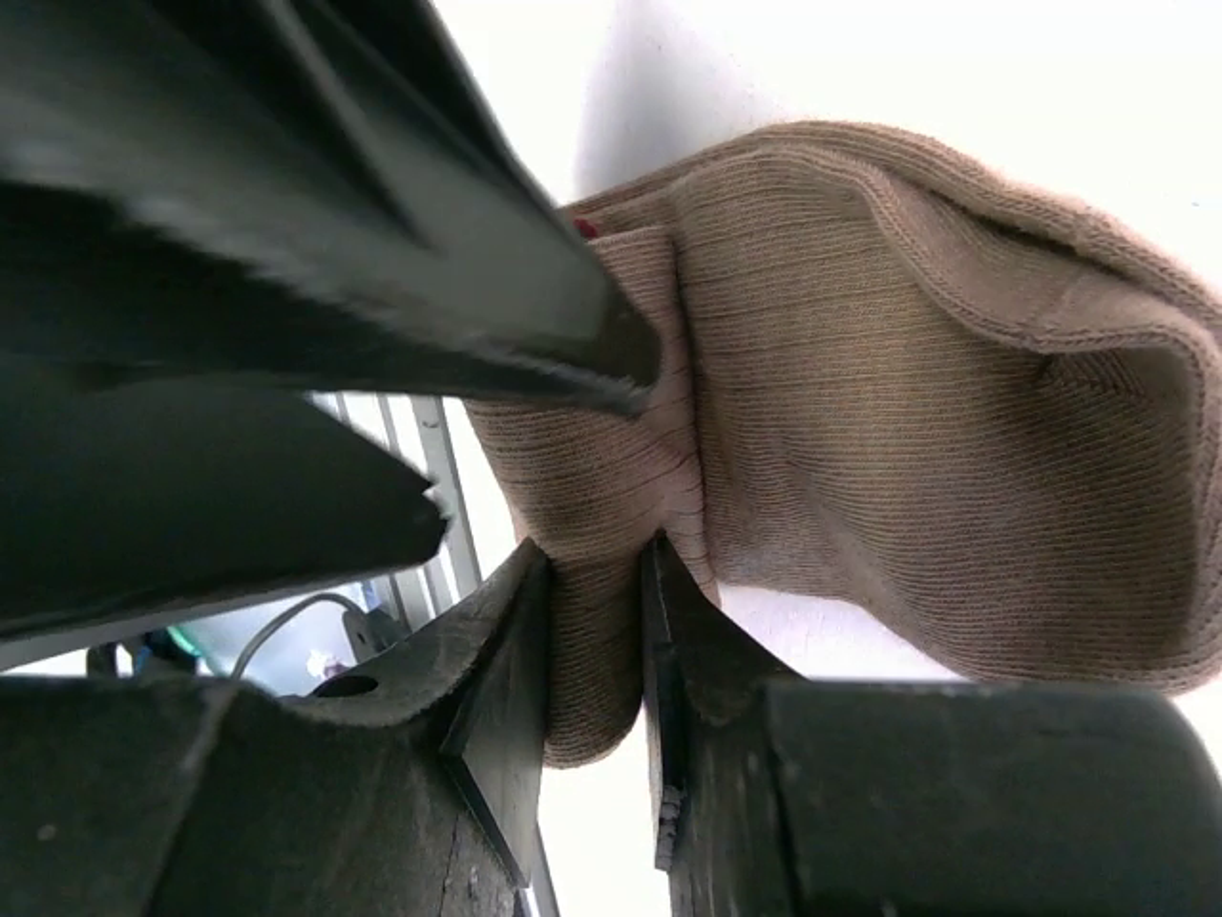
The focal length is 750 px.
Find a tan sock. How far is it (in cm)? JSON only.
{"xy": [917, 459], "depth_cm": 10.6}
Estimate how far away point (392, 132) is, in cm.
6.3
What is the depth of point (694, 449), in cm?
14.0
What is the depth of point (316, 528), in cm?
9.9
